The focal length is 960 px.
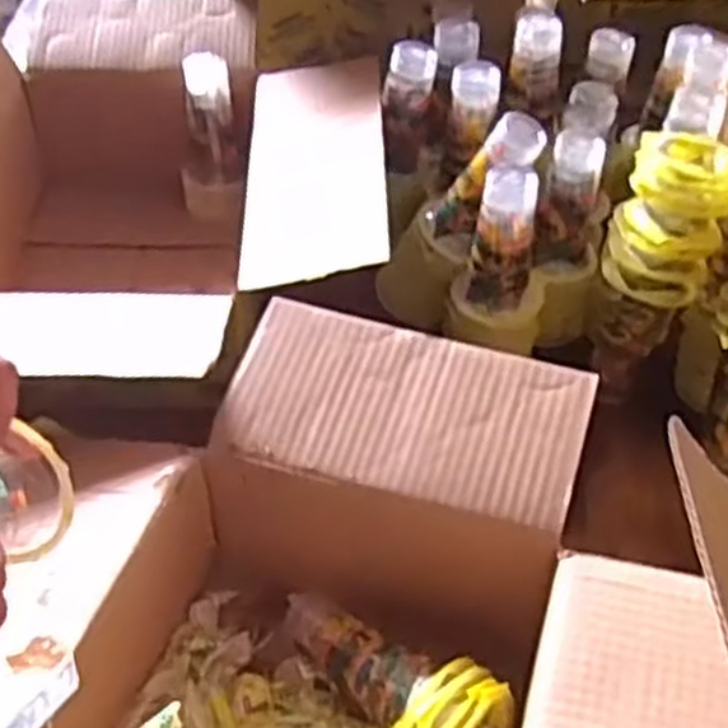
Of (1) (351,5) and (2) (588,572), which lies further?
(1) (351,5)

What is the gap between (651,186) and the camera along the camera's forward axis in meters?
0.704

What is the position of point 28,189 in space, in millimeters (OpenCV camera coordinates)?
(-329, -172, 943)

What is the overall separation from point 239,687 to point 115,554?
12.0 cm

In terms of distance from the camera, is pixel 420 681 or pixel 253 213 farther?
pixel 253 213

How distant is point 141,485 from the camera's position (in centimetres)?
59.5

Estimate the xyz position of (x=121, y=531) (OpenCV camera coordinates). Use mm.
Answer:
(-143, 99, 569)

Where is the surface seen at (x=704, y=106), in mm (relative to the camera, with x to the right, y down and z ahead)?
(260, -197, 737)

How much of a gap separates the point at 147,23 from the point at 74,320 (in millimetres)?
443

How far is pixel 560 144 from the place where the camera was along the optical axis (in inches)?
30.06

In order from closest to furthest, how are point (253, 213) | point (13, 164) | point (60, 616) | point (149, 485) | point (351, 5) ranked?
point (60, 616), point (149, 485), point (253, 213), point (13, 164), point (351, 5)

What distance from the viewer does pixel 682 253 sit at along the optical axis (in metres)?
0.700

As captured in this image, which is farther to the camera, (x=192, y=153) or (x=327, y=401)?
(x=192, y=153)

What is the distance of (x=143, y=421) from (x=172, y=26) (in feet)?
1.366

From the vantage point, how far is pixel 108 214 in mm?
969

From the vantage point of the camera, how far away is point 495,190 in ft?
2.394

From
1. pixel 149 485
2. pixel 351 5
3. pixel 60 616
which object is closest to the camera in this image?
pixel 60 616

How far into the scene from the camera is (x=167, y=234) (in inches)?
38.66

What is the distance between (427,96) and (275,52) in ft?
0.893

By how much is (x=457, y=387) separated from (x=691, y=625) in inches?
7.80

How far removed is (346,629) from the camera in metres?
0.604

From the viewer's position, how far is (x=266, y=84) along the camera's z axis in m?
0.945

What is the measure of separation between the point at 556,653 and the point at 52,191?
68.1cm
